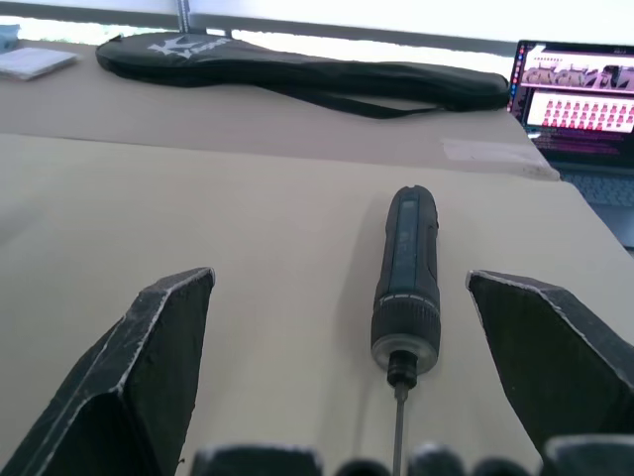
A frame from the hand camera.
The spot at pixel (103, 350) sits 2.4 in from the camera.
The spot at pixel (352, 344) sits 8.9 in from the camera.
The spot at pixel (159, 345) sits 2.6 in from the camera.
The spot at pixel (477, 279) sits 3.9 in from the camera.
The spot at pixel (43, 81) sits 21.9 in from the camera.
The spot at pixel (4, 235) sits 11.2 in from the camera.
